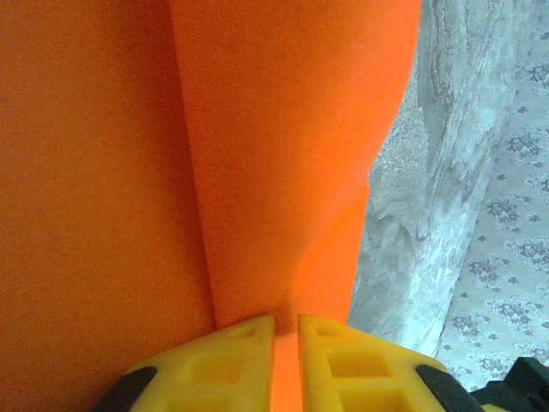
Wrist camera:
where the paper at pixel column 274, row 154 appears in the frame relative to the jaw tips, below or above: above
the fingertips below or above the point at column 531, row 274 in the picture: below
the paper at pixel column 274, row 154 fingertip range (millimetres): 51
